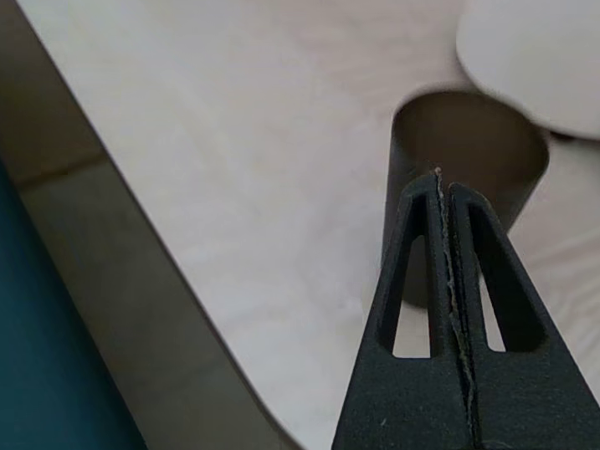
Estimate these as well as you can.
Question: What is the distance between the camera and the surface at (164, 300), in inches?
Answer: Roughly 51.4 inches.

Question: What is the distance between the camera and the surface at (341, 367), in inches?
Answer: Roughly 11.9 inches.

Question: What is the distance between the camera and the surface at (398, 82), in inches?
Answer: Roughly 19.0 inches.

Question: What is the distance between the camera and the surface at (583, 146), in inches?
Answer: Roughly 17.0 inches.

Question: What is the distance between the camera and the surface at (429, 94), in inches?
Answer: Roughly 11.1 inches.

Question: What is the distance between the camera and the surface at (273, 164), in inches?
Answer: Roughly 16.1 inches.

